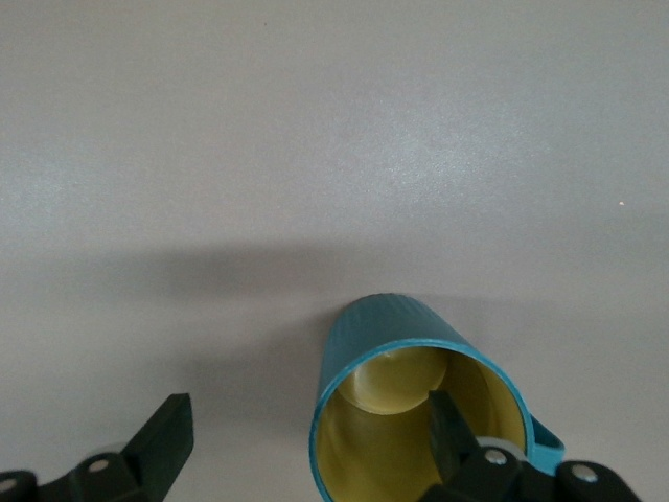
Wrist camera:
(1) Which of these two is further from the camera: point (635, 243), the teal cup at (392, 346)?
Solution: Point (635, 243) is the farther one.
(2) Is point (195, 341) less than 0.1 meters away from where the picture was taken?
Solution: No
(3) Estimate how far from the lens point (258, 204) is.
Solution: Approximately 0.230 meters.
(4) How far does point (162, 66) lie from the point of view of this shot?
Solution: 0.222 meters or so.
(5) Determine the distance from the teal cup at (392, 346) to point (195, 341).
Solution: About 0.138 meters apart.
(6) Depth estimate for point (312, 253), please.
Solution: About 0.232 meters.
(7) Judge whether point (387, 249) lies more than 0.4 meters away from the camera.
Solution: No
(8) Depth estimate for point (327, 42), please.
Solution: I'd say 0.220 meters.
